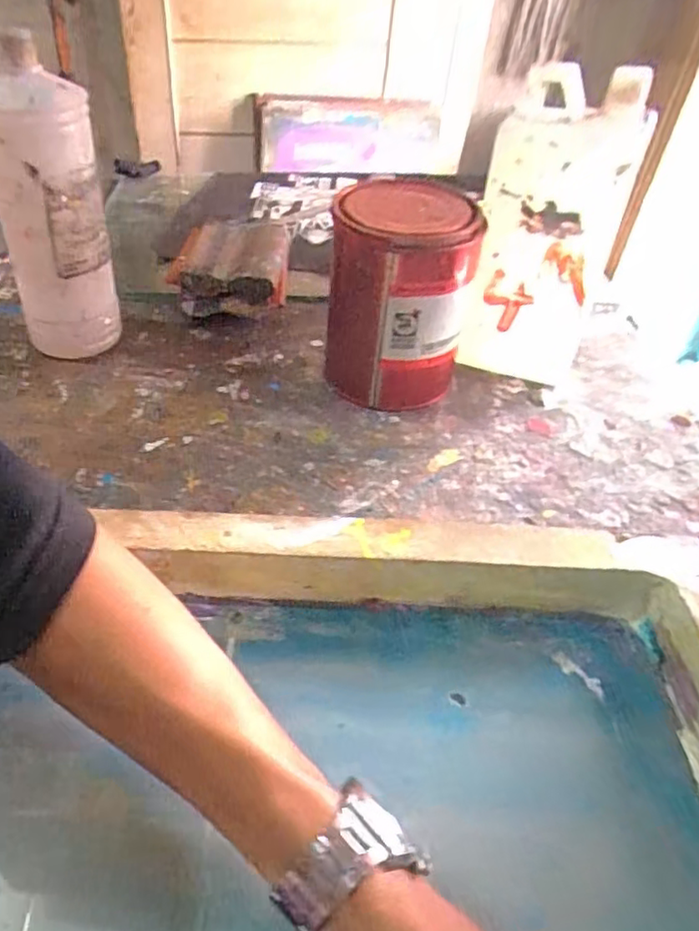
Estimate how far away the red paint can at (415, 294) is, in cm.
48.8
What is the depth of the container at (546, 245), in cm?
47.5
